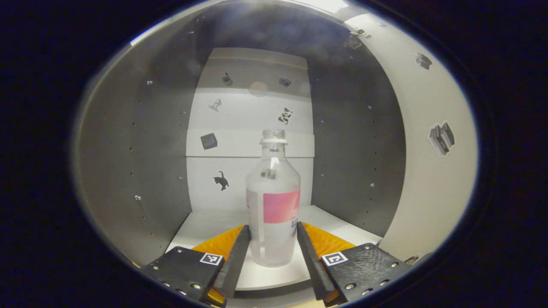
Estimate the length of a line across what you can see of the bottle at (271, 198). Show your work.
Real size ≈ 5.0 cm
Opposite edges: (246, 198), (299, 198)
Apparent size = 299 - 246 = 53 px
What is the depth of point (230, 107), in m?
0.346
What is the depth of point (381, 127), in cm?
18.8
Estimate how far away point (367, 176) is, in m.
0.222
